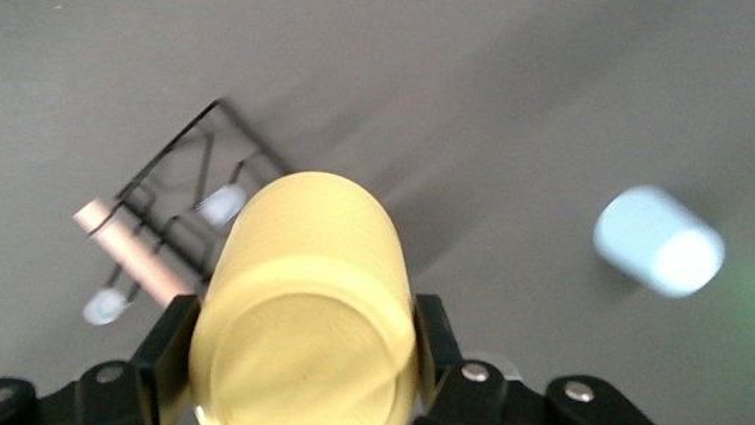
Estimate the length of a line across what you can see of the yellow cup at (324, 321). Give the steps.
True size ≈ 5.3 cm
Endpoints: (197, 321), (412, 321)
Size in pixels = 412 - 197 = 215 px
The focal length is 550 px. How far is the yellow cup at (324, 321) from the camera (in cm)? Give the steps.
Distance from the camera = focal length · true size / size in pixels = 550 · 5.3 / 215 = 13.6 cm
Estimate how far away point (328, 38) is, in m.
0.48
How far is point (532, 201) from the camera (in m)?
0.53
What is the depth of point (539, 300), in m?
0.55
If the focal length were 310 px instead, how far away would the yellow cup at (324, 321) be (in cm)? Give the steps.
Distance from the camera = focal length · true size / size in pixels = 310 · 5.3 / 215 = 7.6 cm
